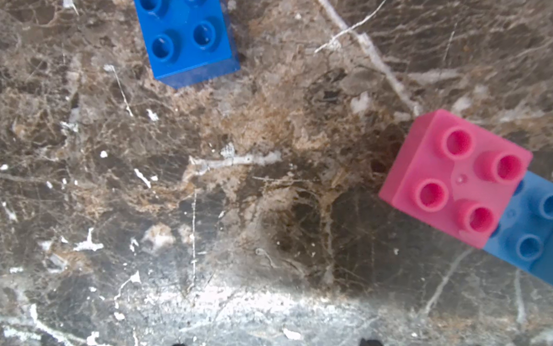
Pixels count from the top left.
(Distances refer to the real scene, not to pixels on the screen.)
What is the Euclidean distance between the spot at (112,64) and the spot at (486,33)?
around 161 mm
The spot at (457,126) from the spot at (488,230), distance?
around 31 mm
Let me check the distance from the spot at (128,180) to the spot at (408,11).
around 142 mm
